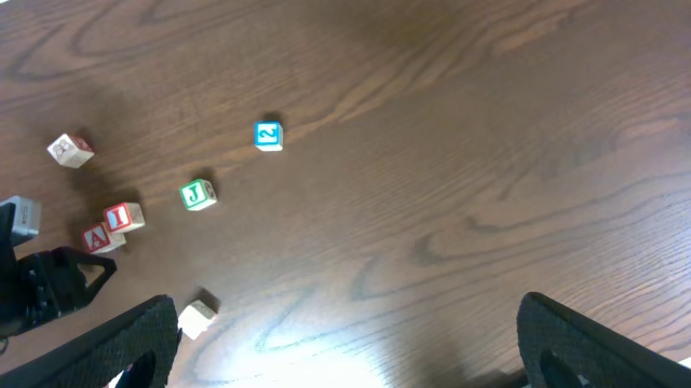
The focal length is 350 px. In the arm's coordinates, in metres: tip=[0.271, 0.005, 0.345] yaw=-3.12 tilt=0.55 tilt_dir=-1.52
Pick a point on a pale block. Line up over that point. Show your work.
Pale block: at (102, 240)
Where the gripper would land: (349, 252)
Offset right in the picture ≈ -0.305 m
Offset up in the picture ≈ 0.014 m
Picture right, in the arm's axes = (cos(yaw), sin(yaw)) = (cos(-3.12), sin(-3.12)) = (-1.000, -0.022)
Picture up, in the arm's axes = (-sin(yaw), cos(yaw)) = (0.022, -1.000)
Move = offset right × picture right + offset up × picture up = -0.305 × (-1.000, -0.022) + 0.014 × (0.022, -1.000) = (0.305, -0.007) m
New position = tip + move = (0.271, 0.005) + (0.305, -0.007) = (0.576, -0.002) m
Length of the move = √(0.305² + (-0.007)²) = 0.305 m
Lined up already (within 0.02 m)? 0.305 ≥ 0.02, so no
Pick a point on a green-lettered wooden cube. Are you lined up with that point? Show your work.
Green-lettered wooden cube: at (198, 193)
Where the gripper would land: (349, 252)
Offset right in the picture ≈ -0.185 m
Offset up in the picture ≈ 0.072 m
Picture right, in the arm's axes = (cos(yaw), sin(yaw)) = (cos(-3.12), sin(-3.12)) = (-1.000, -0.022)
Picture up, in the arm's axes = (-sin(yaw), cos(yaw)) = (0.022, -1.000)
Move = offset right × picture right + offset up × picture up = -0.185 × (-1.000, -0.022) + 0.072 × (0.022, -1.000) = (0.187, -0.068) m
New position = tip + move = (0.271, 0.005) + (0.187, -0.068) = (0.458, -0.063) m
Length of the move = √(0.187² + (-0.068)²) = 0.199 m
Lined up (within 0.02 m)? 0.199 ≥ 0.02, so no
